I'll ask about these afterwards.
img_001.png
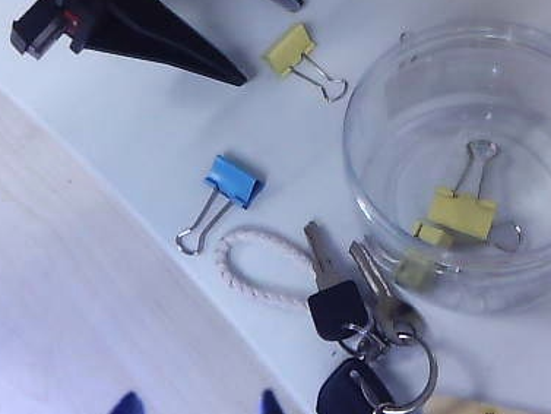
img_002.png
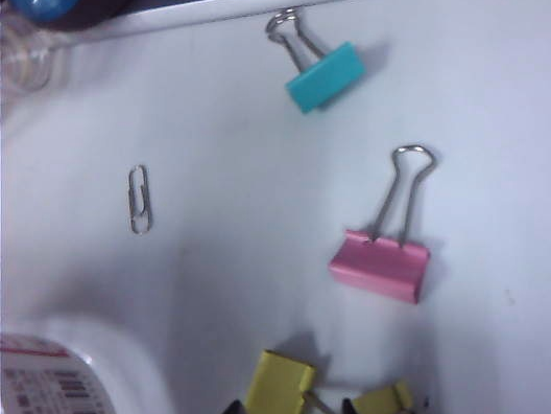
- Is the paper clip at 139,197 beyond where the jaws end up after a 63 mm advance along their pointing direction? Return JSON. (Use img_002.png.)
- {"answer": true}
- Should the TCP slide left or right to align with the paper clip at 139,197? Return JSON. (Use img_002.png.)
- {"answer": "left"}
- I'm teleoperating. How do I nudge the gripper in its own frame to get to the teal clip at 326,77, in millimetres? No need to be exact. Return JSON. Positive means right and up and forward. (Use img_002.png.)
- {"right_mm": 2, "up_mm": 40, "forward_mm": 98}
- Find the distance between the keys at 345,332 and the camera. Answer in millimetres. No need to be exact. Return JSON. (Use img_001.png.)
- {"answer_mm": 268}
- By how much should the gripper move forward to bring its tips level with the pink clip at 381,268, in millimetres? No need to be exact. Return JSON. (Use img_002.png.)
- {"answer_mm": 46}
